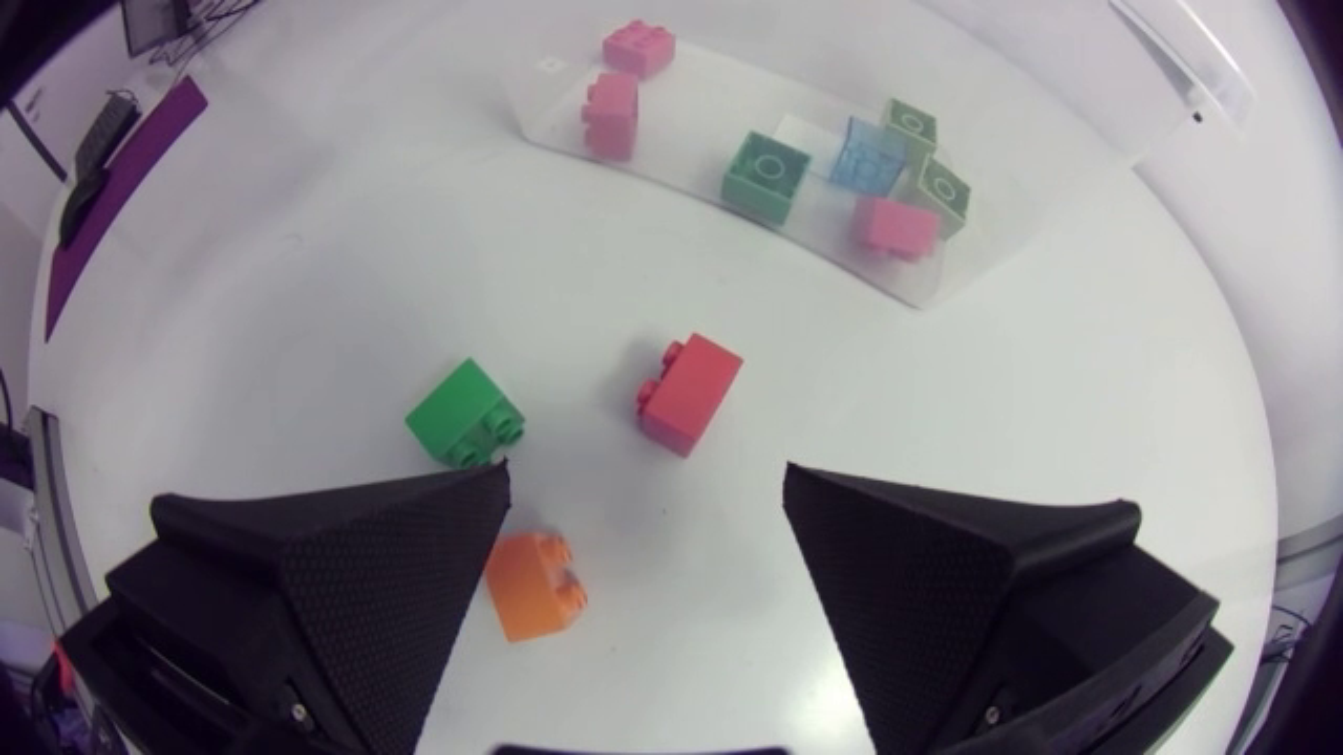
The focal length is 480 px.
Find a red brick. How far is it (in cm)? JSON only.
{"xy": [689, 393], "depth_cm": 14.7}
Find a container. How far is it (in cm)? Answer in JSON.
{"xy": [714, 95], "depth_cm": 15.0}
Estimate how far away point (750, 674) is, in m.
0.139
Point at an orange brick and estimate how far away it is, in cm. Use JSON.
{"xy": [534, 584], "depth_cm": 12.3}
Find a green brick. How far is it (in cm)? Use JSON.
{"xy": [466, 412], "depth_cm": 14.3}
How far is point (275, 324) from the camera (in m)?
0.187
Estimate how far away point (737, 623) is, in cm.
14.7
